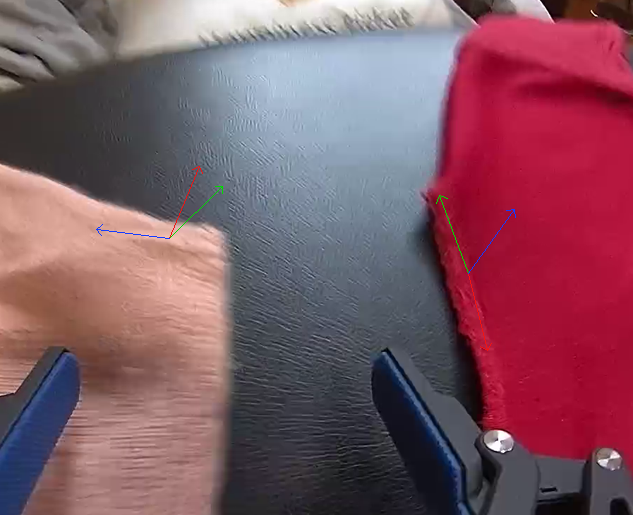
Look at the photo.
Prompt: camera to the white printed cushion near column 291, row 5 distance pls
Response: Roughly 18.7in.

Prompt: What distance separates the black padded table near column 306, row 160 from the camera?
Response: Roughly 8.2in.

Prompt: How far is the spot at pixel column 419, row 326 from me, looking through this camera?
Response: Roughly 6.2in.

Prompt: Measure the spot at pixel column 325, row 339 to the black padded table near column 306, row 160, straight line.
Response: Roughly 3.7in.

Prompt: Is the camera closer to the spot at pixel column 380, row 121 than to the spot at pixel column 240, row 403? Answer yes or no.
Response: No.

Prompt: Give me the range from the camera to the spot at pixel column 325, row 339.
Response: Roughly 6.1in.

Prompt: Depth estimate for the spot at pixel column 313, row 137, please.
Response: Roughly 8.6in.

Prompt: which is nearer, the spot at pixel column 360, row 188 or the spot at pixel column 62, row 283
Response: The spot at pixel column 62, row 283.

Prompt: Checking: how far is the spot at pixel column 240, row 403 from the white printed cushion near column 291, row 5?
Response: Roughly 19.4in.

